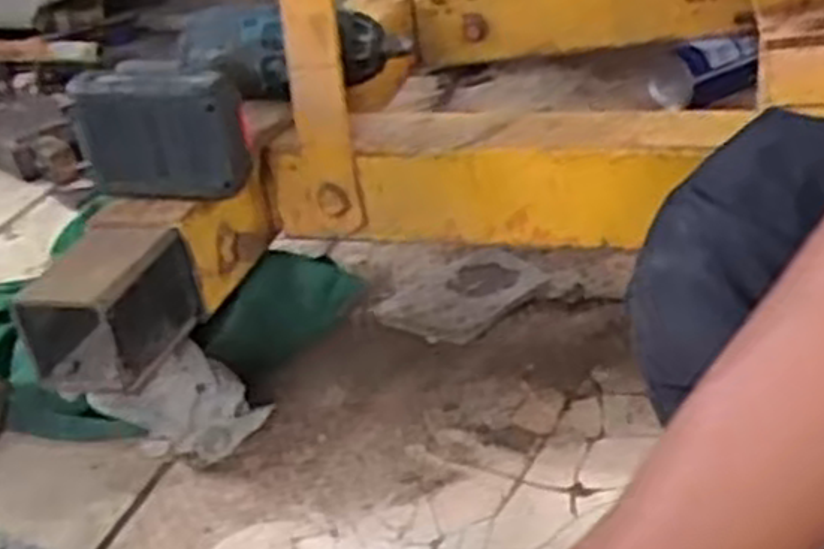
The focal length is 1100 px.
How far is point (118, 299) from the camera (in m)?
0.65
